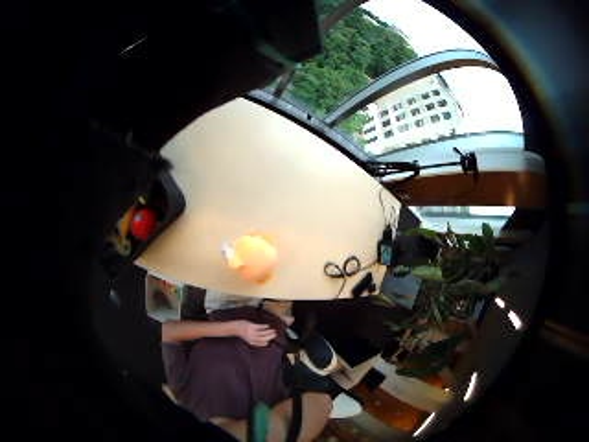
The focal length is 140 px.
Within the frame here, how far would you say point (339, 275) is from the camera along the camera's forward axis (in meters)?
0.552

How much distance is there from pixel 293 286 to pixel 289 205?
29.2 centimetres

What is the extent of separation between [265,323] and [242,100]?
2.770ft

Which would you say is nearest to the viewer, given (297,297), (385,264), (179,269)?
(179,269)

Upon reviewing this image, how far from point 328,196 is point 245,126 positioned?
38.6cm

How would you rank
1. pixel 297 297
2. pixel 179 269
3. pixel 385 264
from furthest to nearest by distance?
pixel 385 264 > pixel 297 297 > pixel 179 269

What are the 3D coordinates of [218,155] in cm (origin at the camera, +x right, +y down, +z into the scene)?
(-23.2, -16.5, 34.6)

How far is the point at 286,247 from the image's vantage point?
0.450 meters

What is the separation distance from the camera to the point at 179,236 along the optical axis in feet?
0.972

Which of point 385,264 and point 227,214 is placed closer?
point 227,214

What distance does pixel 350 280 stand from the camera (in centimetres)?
60.8

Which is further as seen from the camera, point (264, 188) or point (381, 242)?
point (381, 242)

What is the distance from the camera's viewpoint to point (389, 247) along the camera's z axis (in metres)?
0.642

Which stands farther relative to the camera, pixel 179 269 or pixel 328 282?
pixel 328 282

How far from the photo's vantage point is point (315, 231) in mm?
506

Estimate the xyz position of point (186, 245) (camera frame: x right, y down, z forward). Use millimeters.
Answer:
(-305, 89, 306)

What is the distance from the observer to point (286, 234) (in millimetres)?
449

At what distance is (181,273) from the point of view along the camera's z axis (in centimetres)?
29.2

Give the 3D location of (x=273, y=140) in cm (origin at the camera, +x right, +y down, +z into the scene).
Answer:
(-8.5, -23.9, 42.4)

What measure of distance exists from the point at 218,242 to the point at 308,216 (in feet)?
0.989

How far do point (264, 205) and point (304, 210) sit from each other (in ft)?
0.469

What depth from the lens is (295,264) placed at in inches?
18.41

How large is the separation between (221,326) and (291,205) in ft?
1.482
